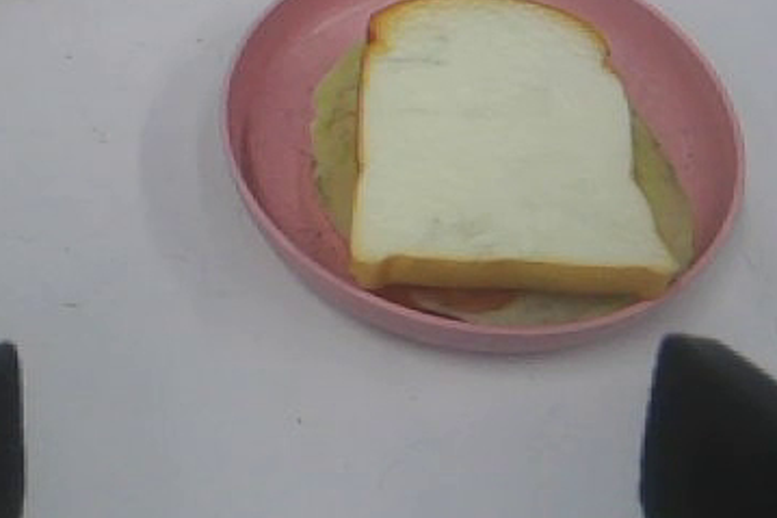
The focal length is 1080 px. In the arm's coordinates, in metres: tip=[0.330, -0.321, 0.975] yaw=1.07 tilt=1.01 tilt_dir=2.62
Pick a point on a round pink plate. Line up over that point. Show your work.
Round pink plate: at (273, 180)
Going straight down, the gripper lands: below the picture
Error right in the picture ≈ -0.009 m
Error up in the picture ≈ 0.204 m
Picture right, in the arm's axes = (cos(yaw), sin(yaw)) = (cos(1.07), sin(1.07)) = (0.480, 0.877)
Picture up, in the arm's axes = (-sin(yaw), cos(yaw)) = (-0.877, 0.480)
Move = error right × picture right + error up × picture up = -0.009 × (0.480, 0.877) + 0.204 × (-0.877, 0.480) = (-0.183, 0.090) m
New position = tip + move = (0.330, -0.321) + (-0.183, 0.090) = (0.147, -0.231) m
Length of the move = √((-0.183)² + 0.090²) = 0.204 m
Already lined up (within 0.02 m)? 0.204 ≥ 0.02, so no
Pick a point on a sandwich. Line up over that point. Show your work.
Sandwich: at (509, 146)
Going straight down, the gripper lands: below the picture
Error right in the picture ≈ 0.078 m
Error up in the picture ≈ 0.189 m
Picture right, in the arm's axes = (cos(yaw), sin(yaw)) = (cos(1.07), sin(1.07)) = (0.480, 0.877)
Picture up, in the arm's axes = (-sin(yaw), cos(yaw)) = (-0.877, 0.480)
Move = error right × picture right + error up × picture up = 0.078 × (0.480, 0.877) + 0.189 × (-0.877, 0.480) = (-0.128, 0.159) m
New position = tip + move = (0.330, -0.321) + (-0.128, 0.159) = (0.202, -0.162) m
Length of the move = √((-0.128)² + 0.159²) = 0.204 m
Already lined up (within 0.02 m)? 0.204 ≥ 0.02, so no
